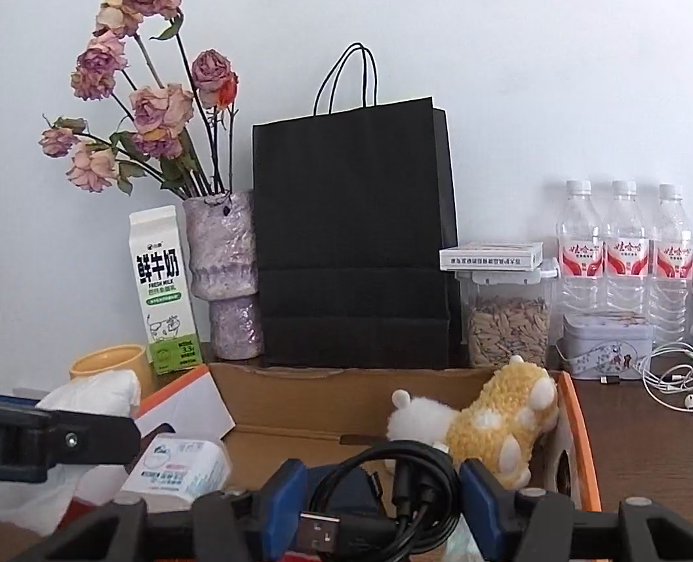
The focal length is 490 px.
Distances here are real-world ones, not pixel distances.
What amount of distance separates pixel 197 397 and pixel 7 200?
3.228 ft

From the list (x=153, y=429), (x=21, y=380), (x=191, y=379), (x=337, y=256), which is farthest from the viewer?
(x=21, y=380)

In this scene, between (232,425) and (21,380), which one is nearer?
(232,425)

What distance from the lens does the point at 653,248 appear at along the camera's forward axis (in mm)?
530

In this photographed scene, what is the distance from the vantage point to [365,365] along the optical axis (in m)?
0.614

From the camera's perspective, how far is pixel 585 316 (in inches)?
20.73

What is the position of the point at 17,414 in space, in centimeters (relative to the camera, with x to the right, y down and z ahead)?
(-8.7, 3.1, 10.3)

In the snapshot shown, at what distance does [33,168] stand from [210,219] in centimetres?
65.5

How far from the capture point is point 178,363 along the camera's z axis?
26.22 inches

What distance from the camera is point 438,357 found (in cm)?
57.7

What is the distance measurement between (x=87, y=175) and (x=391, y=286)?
43.4 cm

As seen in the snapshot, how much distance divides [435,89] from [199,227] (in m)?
0.373

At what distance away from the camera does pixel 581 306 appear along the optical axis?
56.2 centimetres

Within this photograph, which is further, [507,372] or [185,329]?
[185,329]

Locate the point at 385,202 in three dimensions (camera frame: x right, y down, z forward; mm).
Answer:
(45, -94, 575)

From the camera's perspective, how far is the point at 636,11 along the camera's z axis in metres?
0.509

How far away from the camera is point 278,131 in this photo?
620 millimetres

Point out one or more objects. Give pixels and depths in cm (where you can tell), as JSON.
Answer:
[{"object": "yellow-and-white plush toy", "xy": [486, 418], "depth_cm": 30.5}, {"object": "tissue pack", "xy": [87, 401], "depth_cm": 17.0}, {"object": "coiled black USB cable", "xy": [383, 510]}]
